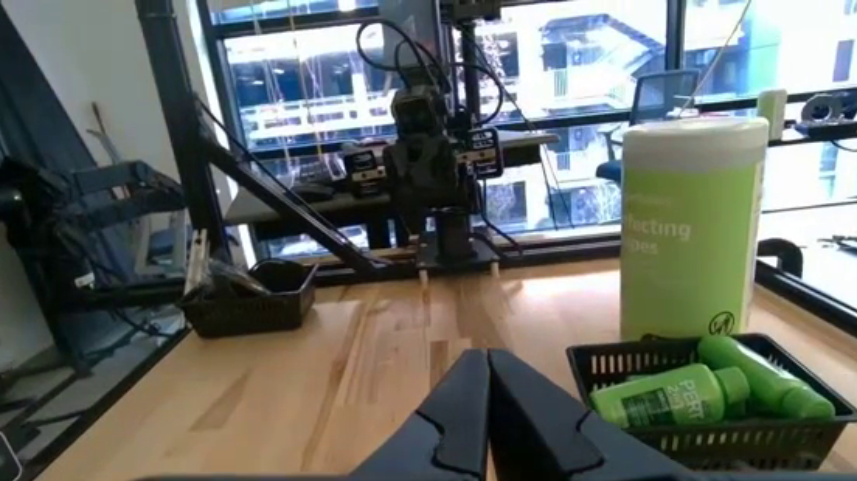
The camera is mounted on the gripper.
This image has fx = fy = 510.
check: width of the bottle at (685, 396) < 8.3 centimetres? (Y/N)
Y.
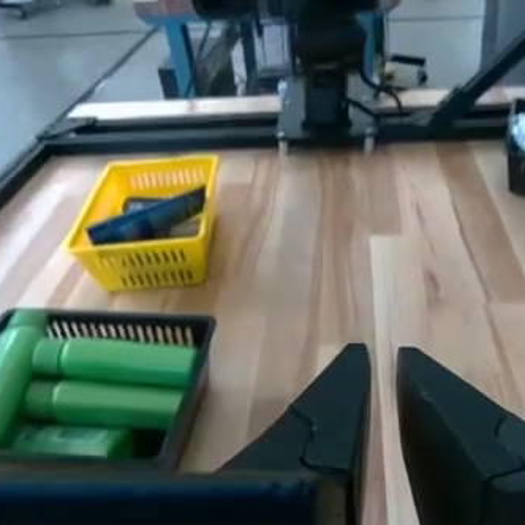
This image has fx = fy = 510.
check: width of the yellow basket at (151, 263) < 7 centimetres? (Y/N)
N.
